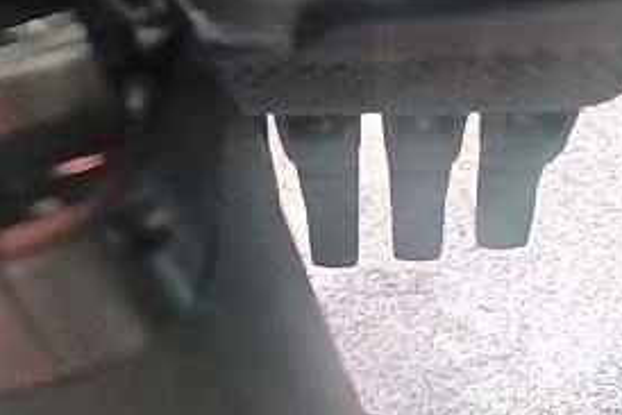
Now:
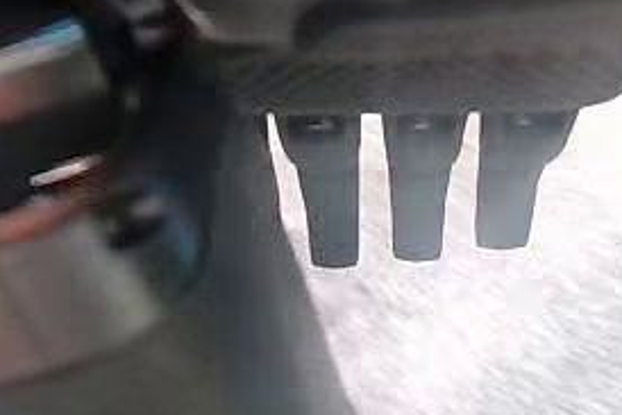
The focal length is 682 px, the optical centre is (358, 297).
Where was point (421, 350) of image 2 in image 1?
[541, 353]
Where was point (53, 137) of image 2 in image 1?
on the gripper
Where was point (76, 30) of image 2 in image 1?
on the gripper
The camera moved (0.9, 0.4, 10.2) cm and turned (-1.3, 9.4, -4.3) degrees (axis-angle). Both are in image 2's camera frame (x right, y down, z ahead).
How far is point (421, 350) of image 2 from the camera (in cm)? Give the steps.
Match in image 1: (541, 353)
Lens distortion: small
With the camera's turn undone = (541, 353) rotated by (1.3, -9.4, 4.3) degrees = (421, 345)
Disparity in y = 345 - 350 = -5 px, too small to triangulate
Estimated depth: about 51.2 cm
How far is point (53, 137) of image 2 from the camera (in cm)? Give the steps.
Match in image 1: it moves with the camera, so can't triangulate
Estimated depth: about 6.0 cm
